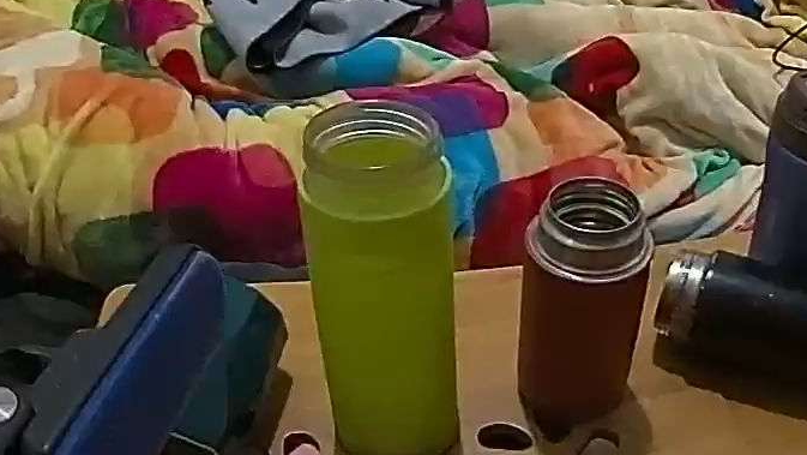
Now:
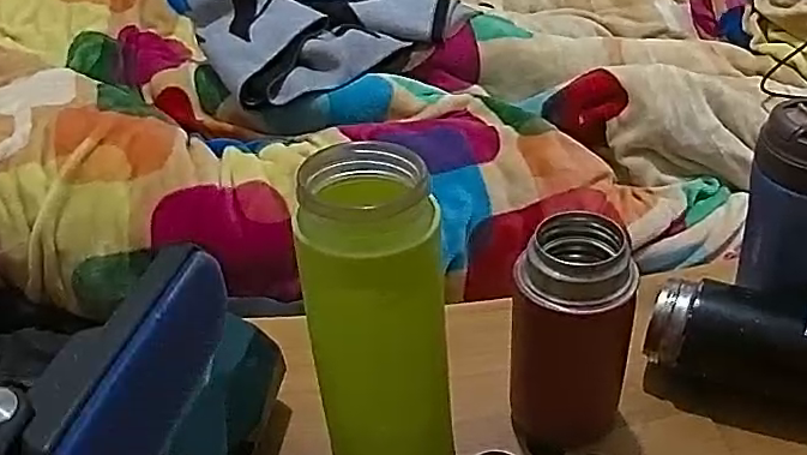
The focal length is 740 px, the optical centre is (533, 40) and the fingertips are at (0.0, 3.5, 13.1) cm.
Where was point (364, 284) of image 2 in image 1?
[370, 249]
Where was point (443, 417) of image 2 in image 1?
[448, 387]
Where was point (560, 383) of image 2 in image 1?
[569, 355]
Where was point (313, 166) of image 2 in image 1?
[320, 125]
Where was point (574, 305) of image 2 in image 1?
[587, 274]
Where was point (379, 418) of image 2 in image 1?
[383, 388]
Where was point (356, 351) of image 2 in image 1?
[361, 317]
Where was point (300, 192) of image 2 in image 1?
[306, 153]
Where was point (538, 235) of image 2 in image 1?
[551, 201]
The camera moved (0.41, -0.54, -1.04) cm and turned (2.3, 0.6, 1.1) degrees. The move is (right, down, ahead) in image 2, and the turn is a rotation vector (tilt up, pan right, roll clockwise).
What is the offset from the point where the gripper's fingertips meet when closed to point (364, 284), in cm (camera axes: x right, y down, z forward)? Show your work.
Same point in image 1: (370, 249)
Lens distortion: too large to triangulate
Estimated depth ≈ 27.4 cm
Right of the camera ≈ -6.6 cm
Down from the camera ≈ 9.6 cm
From the fingertips = (right, down, depth) - fingertips = (-6.6, 9.6, 27.4) - (0.0, 3.5, 13.1) = (-6.6, 6.1, 14.3) cm
Between the fingers? no
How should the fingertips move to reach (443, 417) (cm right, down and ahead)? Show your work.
Same point in image 1: (448, 387)
Lens distortion: too large to triangulate
Estimated depth ≈ 32.5 cm
Right of the camera ≈ -4.4 cm
Down from the camera ≈ 18.3 cm
From the fingertips = (right, down, depth) - fingertips = (-4.4, 18.3, 32.5) - (0.0, 3.5, 13.1) = (-4.4, 14.8, 19.4) cm
Between the fingers? no
